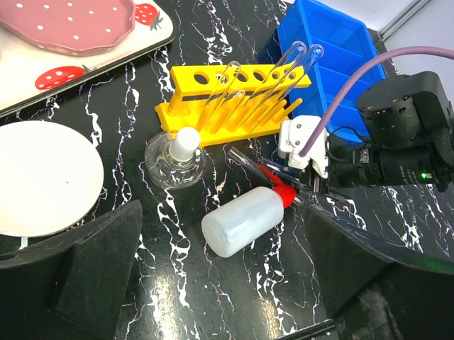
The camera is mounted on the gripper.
**Question:** With pixel columns counted from the left edge, is the centre column minus the larger white bowl near 42,177's column positive or negative?
[A] negative [B] positive
**Answer:** [B] positive

**Question:** For someone facing the lens head-on, which arm, right or left, could reach the larger white bowl near 42,177 without crossing their body?
[A] right [B] left
**Answer:** [A] right

